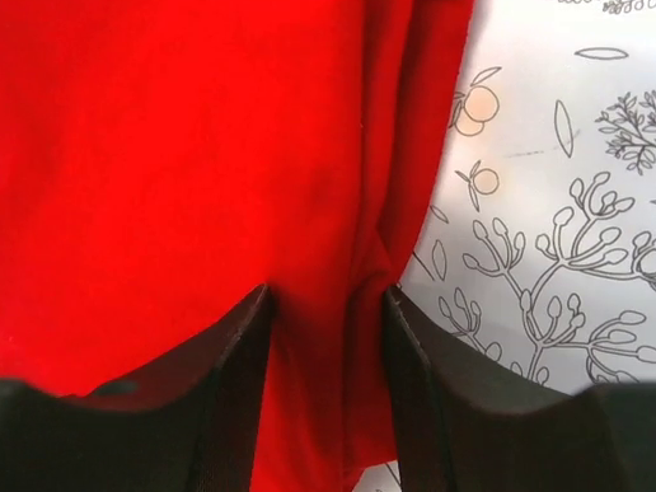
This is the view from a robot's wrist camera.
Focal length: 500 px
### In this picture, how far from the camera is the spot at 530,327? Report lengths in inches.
roughly 5.2 in

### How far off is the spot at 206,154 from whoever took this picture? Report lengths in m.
roughly 0.163 m

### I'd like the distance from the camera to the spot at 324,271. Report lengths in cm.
roughly 13.4 cm

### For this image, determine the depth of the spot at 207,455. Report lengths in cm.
roughly 7.4 cm

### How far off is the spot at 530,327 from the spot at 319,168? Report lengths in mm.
roughly 71 mm

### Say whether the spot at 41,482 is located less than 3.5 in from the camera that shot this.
yep

